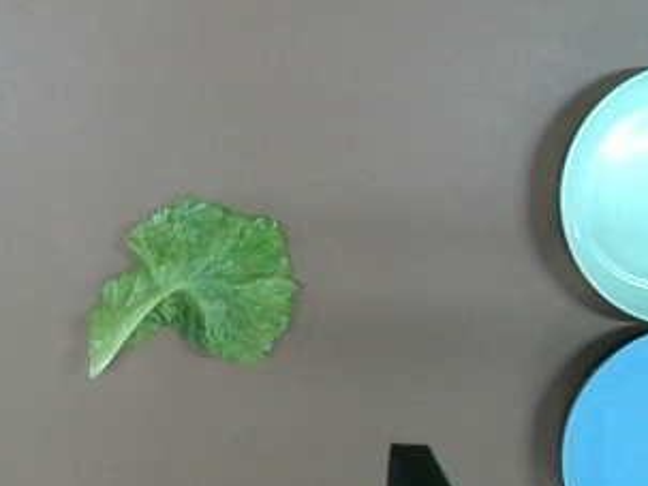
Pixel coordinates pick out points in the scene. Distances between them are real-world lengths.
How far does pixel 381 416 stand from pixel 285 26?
1.007 feet

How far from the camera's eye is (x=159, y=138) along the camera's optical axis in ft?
1.98

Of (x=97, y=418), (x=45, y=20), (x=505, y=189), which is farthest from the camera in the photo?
(x=505, y=189)

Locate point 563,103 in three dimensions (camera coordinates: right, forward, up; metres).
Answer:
(0.181, 0.664, 0.108)

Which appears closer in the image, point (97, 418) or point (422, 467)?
point (422, 467)

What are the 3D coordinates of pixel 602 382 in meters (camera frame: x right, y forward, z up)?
(0.209, 0.684, -0.105)

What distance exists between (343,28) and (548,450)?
366mm

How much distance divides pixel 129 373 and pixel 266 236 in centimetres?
14.6

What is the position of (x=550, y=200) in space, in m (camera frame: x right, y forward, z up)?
(0.172, 0.672, 0.034)

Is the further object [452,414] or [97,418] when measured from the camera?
[452,414]

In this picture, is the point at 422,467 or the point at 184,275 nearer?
the point at 422,467

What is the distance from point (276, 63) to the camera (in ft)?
2.02

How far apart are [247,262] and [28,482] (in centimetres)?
23.5

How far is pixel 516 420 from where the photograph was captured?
688 millimetres

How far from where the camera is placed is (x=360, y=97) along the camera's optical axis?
24.86 inches

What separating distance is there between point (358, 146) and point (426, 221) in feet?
0.26

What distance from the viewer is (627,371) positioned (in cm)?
69.1

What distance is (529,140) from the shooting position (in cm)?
66.2

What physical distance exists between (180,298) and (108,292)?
5.5cm

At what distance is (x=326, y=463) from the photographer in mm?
661

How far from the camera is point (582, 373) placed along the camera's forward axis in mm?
694

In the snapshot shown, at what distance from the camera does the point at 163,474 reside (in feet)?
2.08

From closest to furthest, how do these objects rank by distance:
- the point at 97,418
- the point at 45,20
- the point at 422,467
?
the point at 422,467, the point at 45,20, the point at 97,418
